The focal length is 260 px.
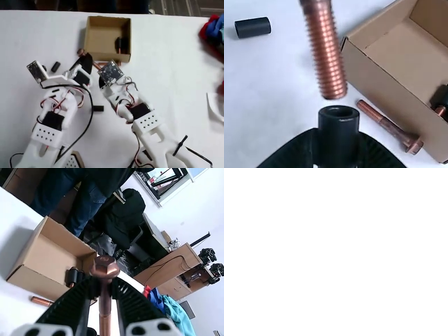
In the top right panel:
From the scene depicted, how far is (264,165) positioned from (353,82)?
0.18 metres

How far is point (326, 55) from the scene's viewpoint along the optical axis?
95mm

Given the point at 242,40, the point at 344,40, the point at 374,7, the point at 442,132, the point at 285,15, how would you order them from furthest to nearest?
the point at 374,7, the point at 285,15, the point at 242,40, the point at 344,40, the point at 442,132

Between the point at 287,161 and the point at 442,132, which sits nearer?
the point at 287,161

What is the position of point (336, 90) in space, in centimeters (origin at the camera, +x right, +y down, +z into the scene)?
(0.0, 0.2, 9.7)

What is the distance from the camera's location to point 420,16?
35.2cm

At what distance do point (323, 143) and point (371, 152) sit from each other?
0.02m

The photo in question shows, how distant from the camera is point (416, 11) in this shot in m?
0.35

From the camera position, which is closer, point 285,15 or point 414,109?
point 414,109

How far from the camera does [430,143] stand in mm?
243

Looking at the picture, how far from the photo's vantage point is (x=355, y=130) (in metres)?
0.12

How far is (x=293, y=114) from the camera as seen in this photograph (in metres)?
0.24

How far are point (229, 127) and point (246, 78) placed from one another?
0.05 meters

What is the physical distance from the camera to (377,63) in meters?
0.30

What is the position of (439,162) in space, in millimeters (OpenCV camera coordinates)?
(103, 77, 247)

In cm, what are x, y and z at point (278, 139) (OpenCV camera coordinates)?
(-5.1, 4.9, 22.8)

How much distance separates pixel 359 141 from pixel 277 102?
14.3 centimetres

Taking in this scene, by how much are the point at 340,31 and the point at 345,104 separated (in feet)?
0.34

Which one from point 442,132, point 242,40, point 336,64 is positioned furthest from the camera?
point 242,40

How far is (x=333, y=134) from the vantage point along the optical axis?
11.5cm

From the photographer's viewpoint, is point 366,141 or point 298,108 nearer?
point 366,141

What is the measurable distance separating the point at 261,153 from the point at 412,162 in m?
0.14

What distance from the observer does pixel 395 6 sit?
0.975ft
